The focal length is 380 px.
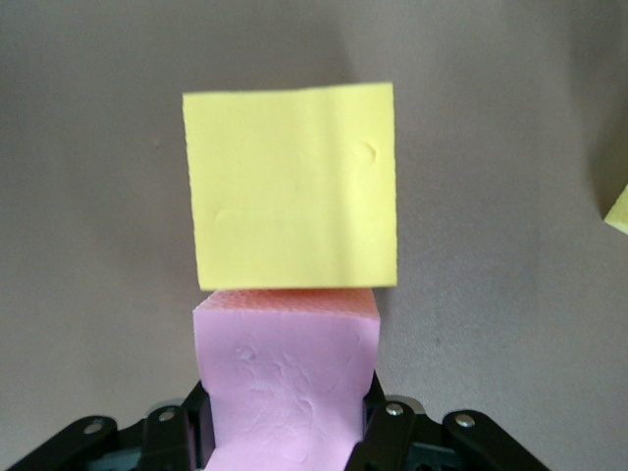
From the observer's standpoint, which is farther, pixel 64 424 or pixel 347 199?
pixel 64 424

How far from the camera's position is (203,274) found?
11.6 centimetres

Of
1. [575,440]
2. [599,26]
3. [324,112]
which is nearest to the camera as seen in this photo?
[324,112]

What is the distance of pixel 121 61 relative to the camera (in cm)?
16.7

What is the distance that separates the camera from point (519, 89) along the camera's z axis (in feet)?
0.527

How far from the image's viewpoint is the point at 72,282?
0.183m

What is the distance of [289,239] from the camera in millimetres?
113

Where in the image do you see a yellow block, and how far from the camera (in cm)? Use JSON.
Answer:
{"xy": [292, 185], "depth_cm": 11.1}

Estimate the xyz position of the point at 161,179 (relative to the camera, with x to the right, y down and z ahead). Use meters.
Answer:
(-0.071, -0.027, 0.173)

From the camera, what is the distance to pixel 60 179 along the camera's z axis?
0.579 ft

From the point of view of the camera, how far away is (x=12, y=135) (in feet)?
0.574

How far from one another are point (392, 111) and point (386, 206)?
27 millimetres

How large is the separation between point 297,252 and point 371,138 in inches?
1.54

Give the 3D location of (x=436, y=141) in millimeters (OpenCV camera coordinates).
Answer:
(52, -42, 166)

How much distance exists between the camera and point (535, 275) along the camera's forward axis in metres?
0.171

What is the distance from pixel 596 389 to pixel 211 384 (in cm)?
17.6

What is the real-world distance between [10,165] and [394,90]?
0.181m

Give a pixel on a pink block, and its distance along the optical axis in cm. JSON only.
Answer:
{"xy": [287, 378], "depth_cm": 12.3}

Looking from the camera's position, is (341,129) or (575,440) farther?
(575,440)
